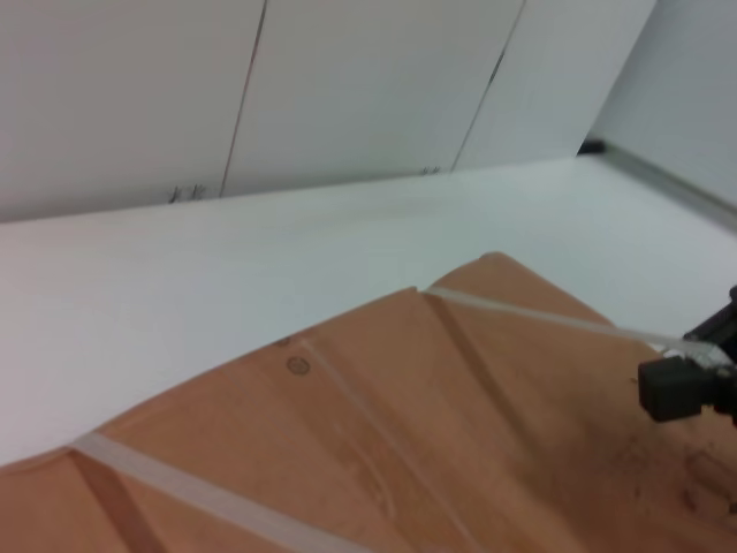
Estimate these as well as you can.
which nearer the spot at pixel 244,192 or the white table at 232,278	the white table at 232,278
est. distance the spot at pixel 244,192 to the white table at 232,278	16 centimetres
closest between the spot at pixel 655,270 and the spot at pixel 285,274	the spot at pixel 285,274
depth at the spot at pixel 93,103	50 centimetres
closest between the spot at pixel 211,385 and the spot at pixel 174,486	the spot at pixel 174,486
